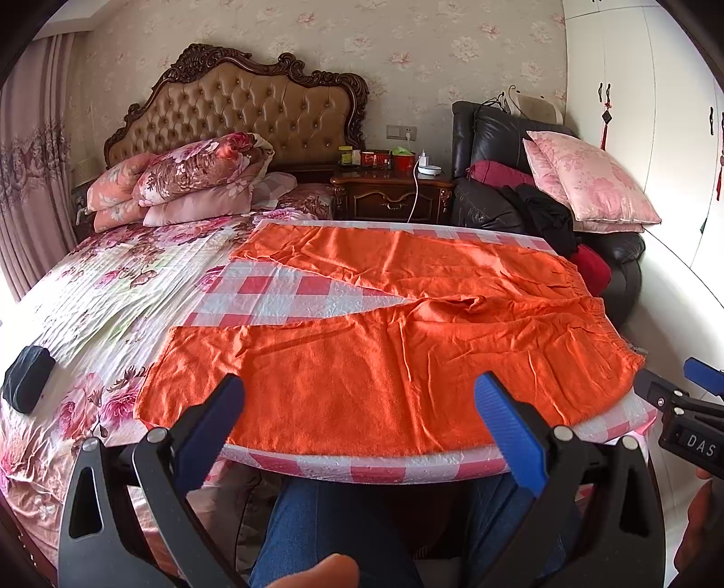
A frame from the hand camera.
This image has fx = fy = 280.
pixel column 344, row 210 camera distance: 51 inches
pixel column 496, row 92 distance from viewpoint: 47 inches
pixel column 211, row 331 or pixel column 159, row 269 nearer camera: pixel column 211, row 331
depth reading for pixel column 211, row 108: 50 inches
